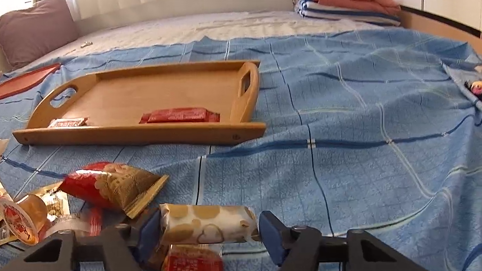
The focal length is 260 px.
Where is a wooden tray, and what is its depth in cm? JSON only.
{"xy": [114, 99], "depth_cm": 40.9}
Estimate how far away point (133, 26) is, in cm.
137.3
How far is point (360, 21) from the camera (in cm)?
98.2
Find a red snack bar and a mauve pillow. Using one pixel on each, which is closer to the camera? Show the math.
Red snack bar: pixel (192, 114), depth ~ 30.1 cm
Mauve pillow: pixel (29, 33), depth ~ 115.2 cm
Depths: 30.1 < 115.2
Closer: red snack bar
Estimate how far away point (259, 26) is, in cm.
92.9
